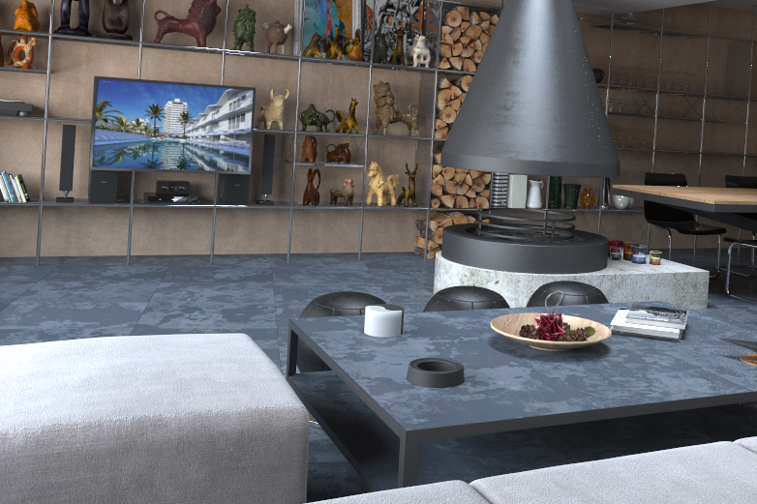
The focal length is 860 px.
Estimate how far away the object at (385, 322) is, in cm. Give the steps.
Edge pixels: (364, 320), (403, 320)
Physical size ≈ 12.7 cm
Apparent size = 403 − 364 = 39 px
Depth = focal length × physical size / apparent size = 860 × 12.7 / 39 = 280.1 cm
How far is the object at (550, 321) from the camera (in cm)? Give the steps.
Edge pixels: (553, 290), (555, 340)
Physical size ≈ 16.2 cm
Apparent size = √((555 − 553)² + (340 − 290)²) = 50 px
Depth = focal length × physical size / apparent size = 860 × 16.2 / 50 = 278.6 cm
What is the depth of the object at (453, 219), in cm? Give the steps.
Edge pixels: (433, 218), (472, 221)
Physical size ≈ 33.0 cm
Apparent size = √((472 − 433)² + (221 − 218)²) = 39 px
Depth = focal length × physical size / apparent size = 860 × 33.0 / 39 = 727.7 cm
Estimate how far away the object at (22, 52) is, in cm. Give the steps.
Edge pixels: (24, 35), (17, 68)
Physical size ≈ 22.4 cm
Apparent size = √((24 − 17)² + (68 − 35)²) = 34 px
Depth = focal length × physical size / apparent size = 860 × 22.4 / 34 = 566.6 cm
